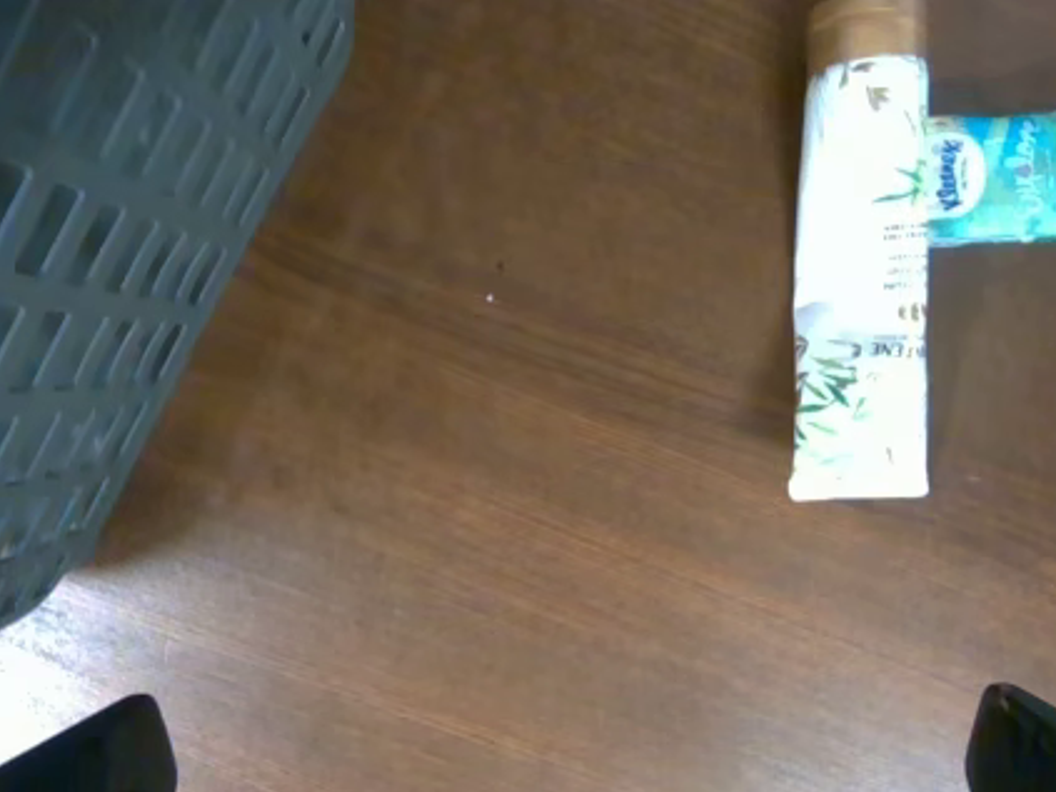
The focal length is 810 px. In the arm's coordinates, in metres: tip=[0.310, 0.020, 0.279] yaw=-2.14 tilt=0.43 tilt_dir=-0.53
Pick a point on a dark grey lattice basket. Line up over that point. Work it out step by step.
Dark grey lattice basket: pixel (1, 323)
Spot straight below the gripper: (583, 505)
Offset right in the image ≈ -0.163 m
Offset up in the image ≈ 0.063 m
Image right, in the arm's axes = (cos(yaw), sin(yaw)) = (cos(-2.14), sin(-2.14)) = (-0.539, -0.842)
Image up, in the arm's axes = (-sin(yaw), cos(yaw)) = (0.842, -0.539)
Move = offset right × image right + offset up × image up = -0.163 × (-0.539, -0.842) + 0.063 × (0.842, -0.539) = (0.141, 0.103) m
Target = tip + move = (0.310, 0.020) + (0.141, 0.103) = (0.451, 0.123) m
Distance to move = √(0.141² + 0.103²) = 0.175 m
Lined up already (within 0.02 m)? 0.175 ≥ 0.02, so no
